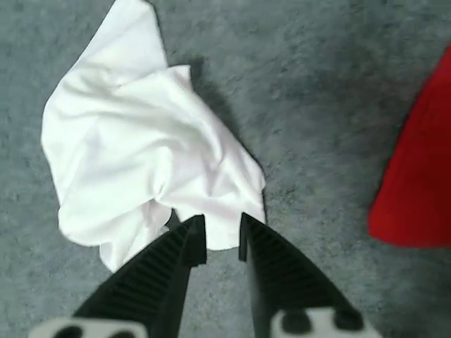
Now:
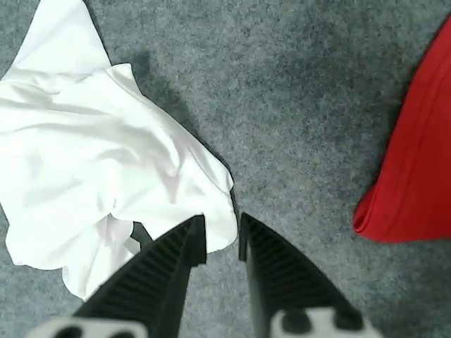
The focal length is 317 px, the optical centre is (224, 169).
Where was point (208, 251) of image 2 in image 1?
[235, 244]
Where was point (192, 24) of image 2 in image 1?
[245, 37]
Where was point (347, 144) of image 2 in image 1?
[372, 159]
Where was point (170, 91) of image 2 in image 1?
[216, 95]
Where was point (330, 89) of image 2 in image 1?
[363, 108]
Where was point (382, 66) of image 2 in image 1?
[414, 92]
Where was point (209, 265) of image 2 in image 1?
[233, 258]
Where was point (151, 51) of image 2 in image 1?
[205, 57]
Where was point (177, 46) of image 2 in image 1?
[229, 55]
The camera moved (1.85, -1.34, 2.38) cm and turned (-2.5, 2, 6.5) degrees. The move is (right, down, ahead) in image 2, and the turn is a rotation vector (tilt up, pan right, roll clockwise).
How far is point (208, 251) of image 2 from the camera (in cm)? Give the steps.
Same point in image 1: (235, 244)
Lens distortion: small
Corrected for the turn = (235, 244) rotated by (2.5, -2, -6.5) degrees = (231, 228)
Shift in x = 231 - 208 = 23 px
Pixels from centre = 231 - 224 = 7 px
Depth = (focal length · move right - pixels from centre · move ahead) / shift = (317 · 1.85 - 7 · 2.38) / 23 = (586.45 - 16.66) / 23 = 569.79 / 23 = 24.8 cm
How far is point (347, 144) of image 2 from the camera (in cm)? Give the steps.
Same point in image 1: (372, 159)
Lens distortion: small
Corrected for the turn = (372, 159) rotated by (2.5, -2, -6.5) degrees = (356, 130)
Shift in y = 130 - 144 = -14 px
Pixels from centre = 130 - 169 = -39 px
Depth = (focal length · move down - pixels from centre · move ahead) / shift = (317 · (-1.34) - (-39) · 2.38) / (-14) = (-424.78 - (-92.82)) / (-14) = -331.96 / (-14) = 23.7 cm
